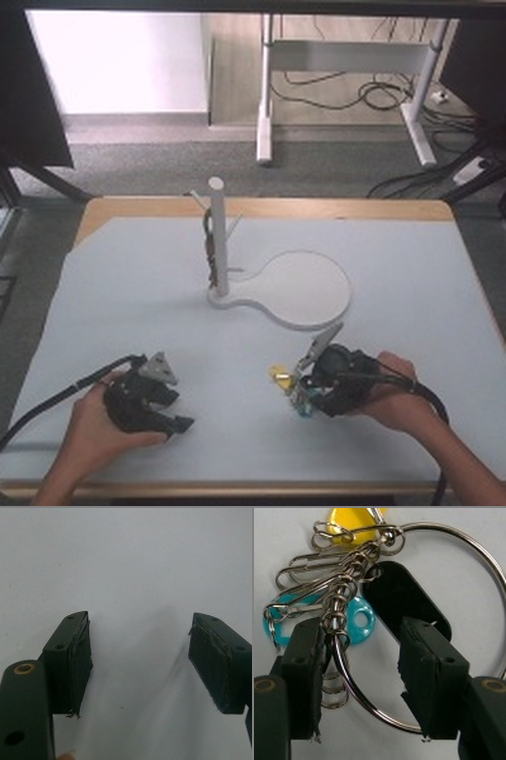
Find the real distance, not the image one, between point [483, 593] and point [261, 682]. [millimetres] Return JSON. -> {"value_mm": 109}
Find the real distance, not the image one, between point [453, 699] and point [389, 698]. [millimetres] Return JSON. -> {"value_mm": 55}
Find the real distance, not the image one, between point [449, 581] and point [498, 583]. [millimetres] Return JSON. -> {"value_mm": 24}
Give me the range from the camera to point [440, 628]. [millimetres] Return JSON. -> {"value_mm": 122}
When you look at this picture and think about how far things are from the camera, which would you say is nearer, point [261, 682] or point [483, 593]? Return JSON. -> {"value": "point [261, 682]"}
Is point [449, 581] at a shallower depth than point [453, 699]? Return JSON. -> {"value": false}
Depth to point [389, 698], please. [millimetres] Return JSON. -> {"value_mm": 126}
